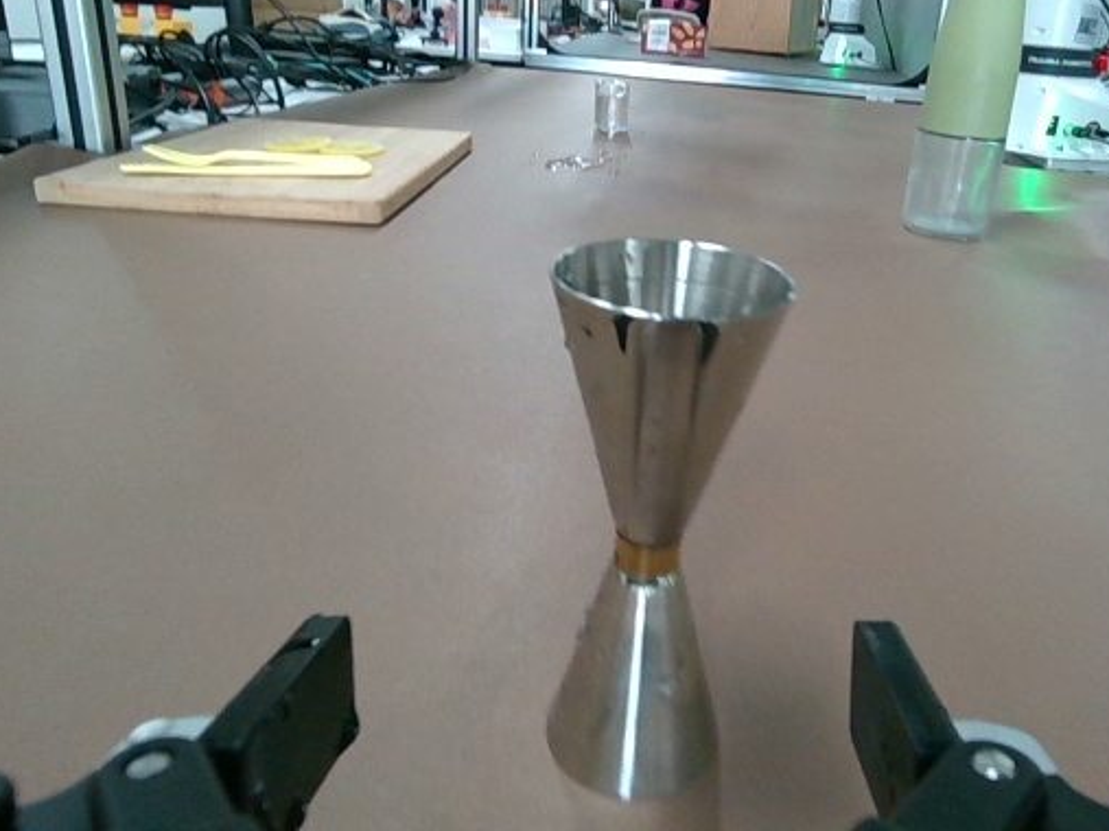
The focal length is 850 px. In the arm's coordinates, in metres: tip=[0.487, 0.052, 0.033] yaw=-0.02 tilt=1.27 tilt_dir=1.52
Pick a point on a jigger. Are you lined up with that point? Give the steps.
Jigger: pixel (648, 410)
Going straight down, the gripper lands at: (599, 808)
Gap right in the image ~ 0.006 m
Gap up in the image ~ 0.014 m
Image right, in the arm's axes = (cos(yaw), sin(yaw)) = (cos(-0.02), sin(-0.02)) = (1.000, -0.020)
Image up, in the arm's axes = (-sin(yaw), cos(yaw)) = (0.020, 1.000)
Move = gap right * image right + gap up * image up = 0.006 * (1.000, -0.020) + 0.014 * (0.020, 1.000) = (0.006, 0.014) m
Target = tip + move = (0.487, 0.052) + (0.006, 0.014) = (0.493, 0.066) m
Distance to move = sqrt(0.006**2 + 0.014**2) = 0.015 m
Lined up (within 0.02 m)? 0.015 < 0.02, so yes
